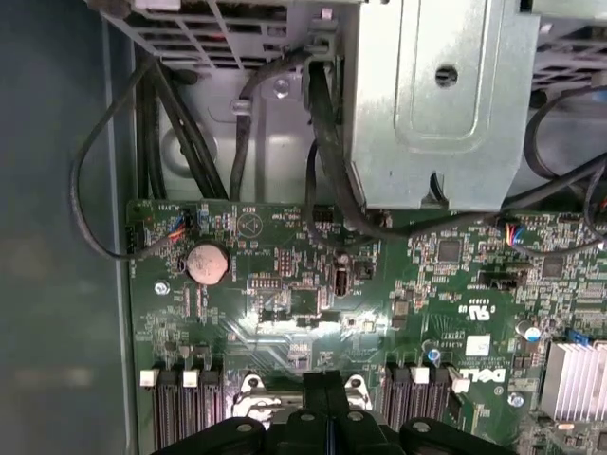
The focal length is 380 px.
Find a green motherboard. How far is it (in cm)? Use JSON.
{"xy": [296, 307], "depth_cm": 19.6}
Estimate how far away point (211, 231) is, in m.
0.187
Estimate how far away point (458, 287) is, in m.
0.198
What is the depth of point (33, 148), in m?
0.118
